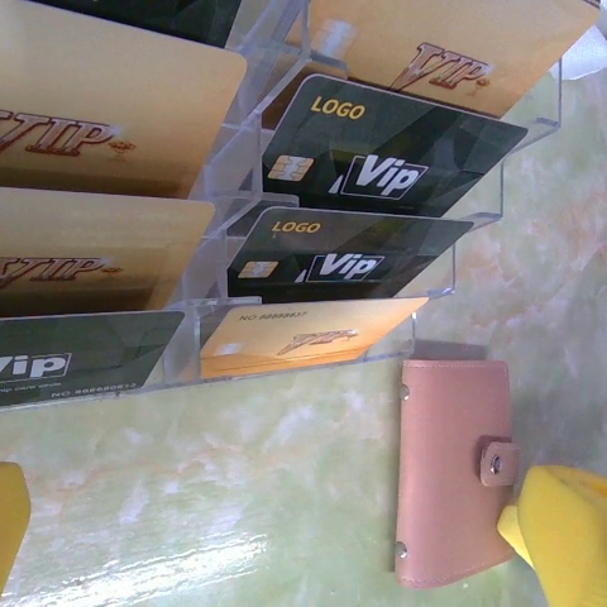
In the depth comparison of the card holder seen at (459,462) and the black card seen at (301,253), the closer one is the black card.
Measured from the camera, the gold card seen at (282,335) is 0.174 metres away.
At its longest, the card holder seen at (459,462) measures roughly 0.106 metres.
